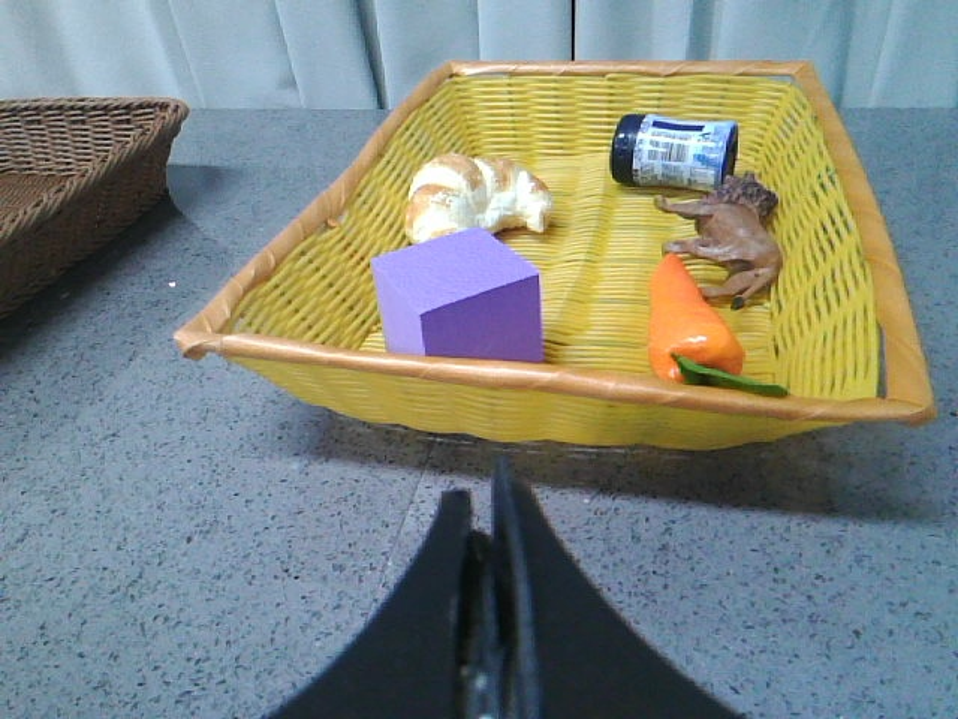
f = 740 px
1. With view-space z negative in front of the camera, would the dark jar or the purple block at pixel [457, 294] have a z of smaller magnitude? Answer the purple block at pixel [457, 294] or the dark jar.
the purple block
2. If a box is put right beside the toy lion on its right-hand side in the picture, is it horizontally closer to the purple block at pixel [457, 294] than the toy lion is?
no
3. Which side of the dark jar would you tap to send it toward the middle of the picture, right or left?
right
4. If you scanned the image starting at its right edge, which would you reach last, the toy lion or the croissant?
the croissant
5. Would the carrot have to move leftward in the image to sit directly above or below the purple block at pixel [457, 294]?
yes
6. Would the claim 'the croissant sits to the left of the dark jar from the camera's view' be a mistake?
no
